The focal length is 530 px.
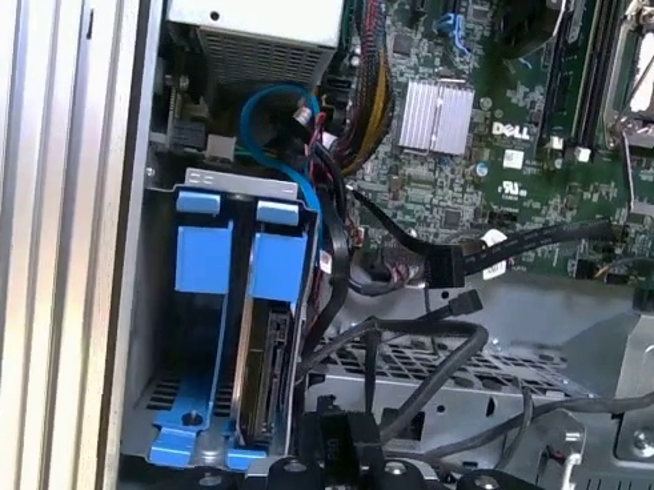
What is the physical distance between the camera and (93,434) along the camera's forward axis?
1.168ft

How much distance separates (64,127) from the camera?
0.338 metres

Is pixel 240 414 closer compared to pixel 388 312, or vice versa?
pixel 240 414

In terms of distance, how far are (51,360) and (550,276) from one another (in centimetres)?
35.2

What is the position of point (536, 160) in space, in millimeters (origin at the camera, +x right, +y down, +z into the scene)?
(139, -56, 365)

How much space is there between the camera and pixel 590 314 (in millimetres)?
394

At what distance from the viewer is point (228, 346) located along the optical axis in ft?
0.828

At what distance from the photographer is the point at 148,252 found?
220 mm

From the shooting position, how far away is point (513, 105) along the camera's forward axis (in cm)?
35.8

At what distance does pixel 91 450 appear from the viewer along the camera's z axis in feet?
1.170

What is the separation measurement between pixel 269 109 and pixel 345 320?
15.8cm

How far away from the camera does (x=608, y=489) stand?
0.996 ft

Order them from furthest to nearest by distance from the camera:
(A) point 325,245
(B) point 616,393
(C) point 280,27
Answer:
1. (B) point 616,393
2. (A) point 325,245
3. (C) point 280,27

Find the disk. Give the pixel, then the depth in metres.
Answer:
[264,378], 0.218 metres

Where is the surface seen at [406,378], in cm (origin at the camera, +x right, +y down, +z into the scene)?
(4.4, 7.4, 29.1)

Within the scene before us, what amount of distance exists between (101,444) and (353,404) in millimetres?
132

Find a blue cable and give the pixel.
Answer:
(264, 99)

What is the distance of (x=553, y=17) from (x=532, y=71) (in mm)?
76

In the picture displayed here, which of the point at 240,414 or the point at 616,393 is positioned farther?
the point at 616,393
